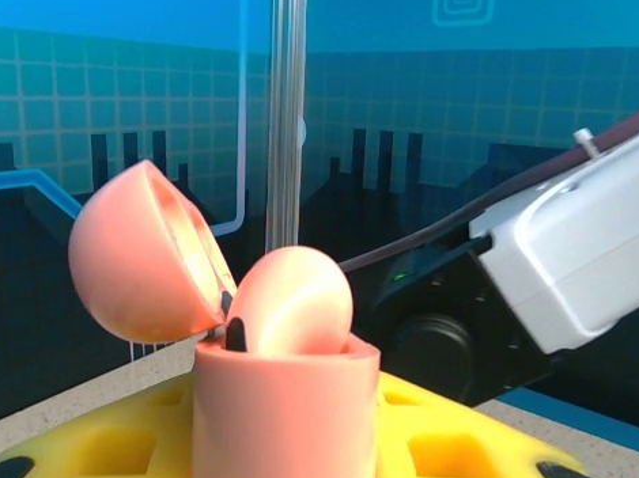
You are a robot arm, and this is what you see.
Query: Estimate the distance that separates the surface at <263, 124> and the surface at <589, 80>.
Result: Around 43.4 cm, point to point.
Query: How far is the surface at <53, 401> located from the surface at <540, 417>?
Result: Estimated: 54.4 cm.
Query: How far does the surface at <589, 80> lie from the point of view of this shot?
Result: It's 58.6 cm away.
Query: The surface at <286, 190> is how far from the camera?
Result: I'd estimate 82.9 cm.
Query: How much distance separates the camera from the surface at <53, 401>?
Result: Estimated at 57.9 cm.
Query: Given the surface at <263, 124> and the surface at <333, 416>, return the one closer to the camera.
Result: The surface at <333, 416> is closest.
